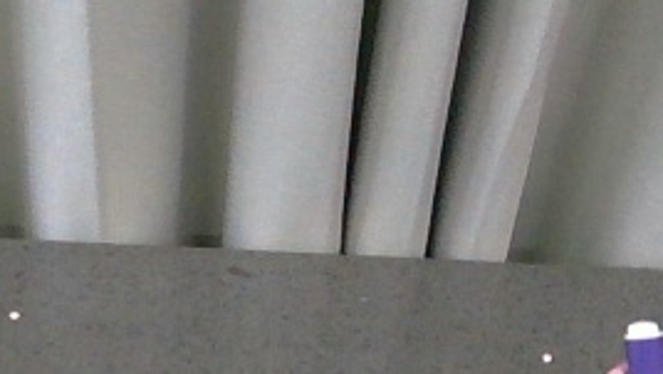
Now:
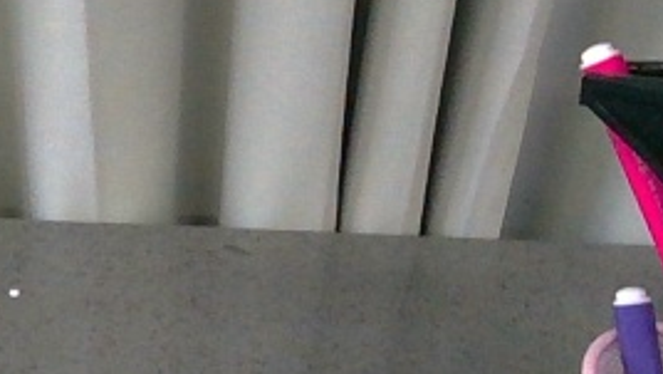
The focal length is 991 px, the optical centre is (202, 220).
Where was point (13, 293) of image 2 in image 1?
[13, 316]
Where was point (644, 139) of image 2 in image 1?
moved
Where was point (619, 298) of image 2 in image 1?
[631, 331]
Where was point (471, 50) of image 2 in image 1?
[479, 72]
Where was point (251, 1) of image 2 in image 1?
[256, 21]
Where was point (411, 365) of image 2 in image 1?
out of view
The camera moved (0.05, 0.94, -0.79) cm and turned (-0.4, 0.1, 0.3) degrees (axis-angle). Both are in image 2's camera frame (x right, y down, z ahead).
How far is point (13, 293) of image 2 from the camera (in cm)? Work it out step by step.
In image 1: (13, 316)
Lens distortion: small
Corrected for the turn = (13, 316) rotated by (0.4, -0.1, -0.3) degrees = (12, 310)
Disparity in y = 310 - 293 = 17 px
Pixels from centre = 310 - 220 = 90 px
Depth = (focal length * move down - pixels from centre * move ahead) / disparity = (991 * 0.94 - 90 * (-0.79)) / 17 = (931.54 - (-71.1)) / 17 = 1002.64 / 17 = 59.0 cm
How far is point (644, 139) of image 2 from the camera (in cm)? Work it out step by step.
In image 1: it moved, so can't triangulate
Depth: about 31.7 cm
